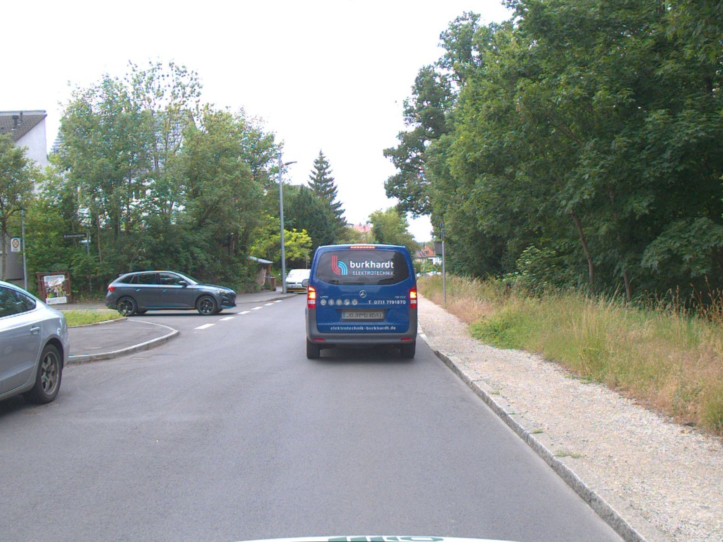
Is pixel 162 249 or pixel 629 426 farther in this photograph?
pixel 162 249

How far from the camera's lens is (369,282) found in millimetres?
11672

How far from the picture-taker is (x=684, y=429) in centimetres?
642

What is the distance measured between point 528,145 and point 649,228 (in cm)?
434

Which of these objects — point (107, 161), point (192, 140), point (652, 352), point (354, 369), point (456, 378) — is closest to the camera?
point (652, 352)

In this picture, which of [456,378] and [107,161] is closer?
[456,378]

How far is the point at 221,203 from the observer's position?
36067 mm

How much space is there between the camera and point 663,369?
8259 mm

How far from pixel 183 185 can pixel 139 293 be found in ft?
49.1

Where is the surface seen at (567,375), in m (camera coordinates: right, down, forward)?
(2.74, 1.32, 9.75)

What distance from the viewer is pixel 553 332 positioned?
485 inches

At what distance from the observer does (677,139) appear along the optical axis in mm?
16417

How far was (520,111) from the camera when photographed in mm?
18465

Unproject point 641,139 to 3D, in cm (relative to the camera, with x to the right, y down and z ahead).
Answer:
(665, -298, 1745)

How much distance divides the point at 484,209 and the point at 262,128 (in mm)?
25214

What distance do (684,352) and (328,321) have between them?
530cm

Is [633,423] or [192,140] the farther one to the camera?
[192,140]

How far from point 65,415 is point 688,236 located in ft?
45.5

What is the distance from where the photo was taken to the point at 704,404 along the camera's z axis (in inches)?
260

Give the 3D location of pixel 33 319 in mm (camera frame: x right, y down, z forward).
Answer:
(-3555, 498, 7849)

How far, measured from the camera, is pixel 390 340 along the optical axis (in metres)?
11.6

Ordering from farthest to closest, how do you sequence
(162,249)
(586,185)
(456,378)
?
1. (162,249)
2. (586,185)
3. (456,378)

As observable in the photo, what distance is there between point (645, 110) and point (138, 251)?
23406mm
